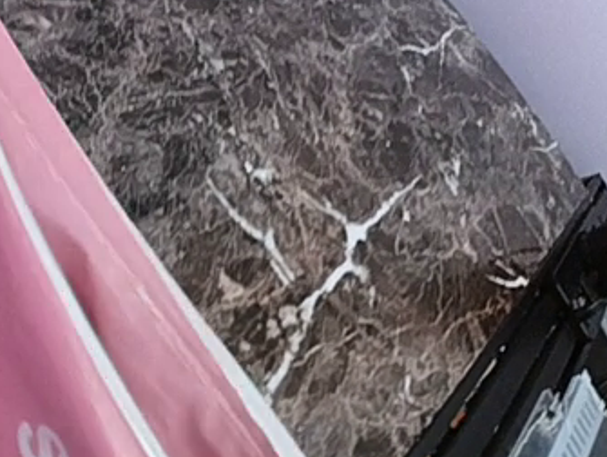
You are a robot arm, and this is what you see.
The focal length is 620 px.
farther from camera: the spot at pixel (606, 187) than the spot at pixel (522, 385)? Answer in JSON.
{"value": true}
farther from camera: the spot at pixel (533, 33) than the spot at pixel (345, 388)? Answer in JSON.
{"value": true}
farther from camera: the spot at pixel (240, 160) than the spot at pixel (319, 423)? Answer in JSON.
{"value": true}
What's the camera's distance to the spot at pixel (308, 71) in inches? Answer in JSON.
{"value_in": 16.9}
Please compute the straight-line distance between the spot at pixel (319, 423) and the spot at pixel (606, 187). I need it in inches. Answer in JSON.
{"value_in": 23.2}
